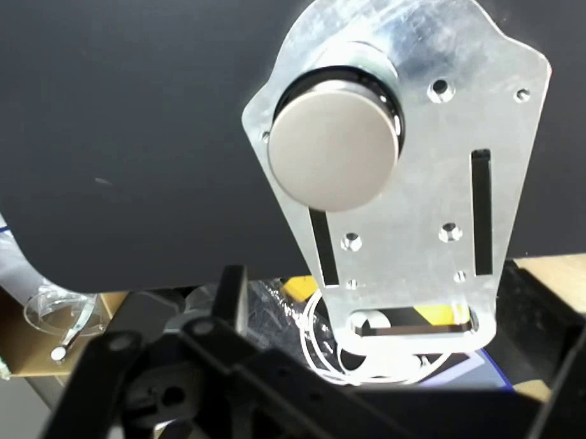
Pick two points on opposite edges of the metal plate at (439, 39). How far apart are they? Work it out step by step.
Real size ≈ 18.7 cm
Edge pixels: (250, 140), (519, 198)
Apparent size = √((519 − 250)² + (198 − 140)²) = 275 px
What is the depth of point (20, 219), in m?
0.426
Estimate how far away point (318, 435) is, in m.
0.075
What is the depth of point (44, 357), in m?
1.056
